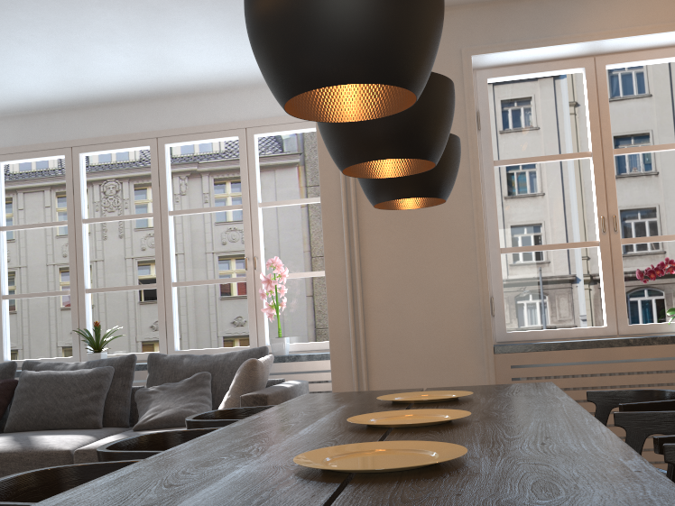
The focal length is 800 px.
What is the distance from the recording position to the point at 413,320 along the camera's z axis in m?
4.59

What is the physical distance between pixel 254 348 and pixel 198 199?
58.6 metres

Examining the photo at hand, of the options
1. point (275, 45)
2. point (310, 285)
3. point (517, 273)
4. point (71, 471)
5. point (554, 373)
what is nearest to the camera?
point (275, 45)

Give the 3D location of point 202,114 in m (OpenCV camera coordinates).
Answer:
(-1.00, -1.03, 5.94)

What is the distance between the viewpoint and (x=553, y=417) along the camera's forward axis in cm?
218

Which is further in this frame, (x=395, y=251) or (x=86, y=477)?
(x=395, y=251)

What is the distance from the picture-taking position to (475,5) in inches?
184

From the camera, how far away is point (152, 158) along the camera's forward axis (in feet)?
19.6

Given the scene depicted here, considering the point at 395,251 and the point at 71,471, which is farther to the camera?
the point at 395,251

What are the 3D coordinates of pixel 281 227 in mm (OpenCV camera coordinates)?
(-4303, -1916, 60974)

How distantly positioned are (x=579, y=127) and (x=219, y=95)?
48.8m

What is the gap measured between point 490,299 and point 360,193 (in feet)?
3.28

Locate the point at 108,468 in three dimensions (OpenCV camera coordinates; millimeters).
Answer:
(-551, 520, 1906)

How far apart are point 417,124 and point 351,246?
2540mm

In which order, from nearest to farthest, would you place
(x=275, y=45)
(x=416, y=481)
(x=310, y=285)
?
(x=416, y=481) < (x=275, y=45) < (x=310, y=285)

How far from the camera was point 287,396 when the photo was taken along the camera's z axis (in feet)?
14.7

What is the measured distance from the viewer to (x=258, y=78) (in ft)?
18.8

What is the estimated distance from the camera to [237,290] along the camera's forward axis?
6123 centimetres

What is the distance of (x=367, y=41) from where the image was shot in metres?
1.48

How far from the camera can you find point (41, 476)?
1.86m

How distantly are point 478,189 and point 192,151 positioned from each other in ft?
197

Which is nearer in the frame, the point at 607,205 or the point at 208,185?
the point at 607,205

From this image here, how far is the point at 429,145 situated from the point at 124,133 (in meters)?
4.28
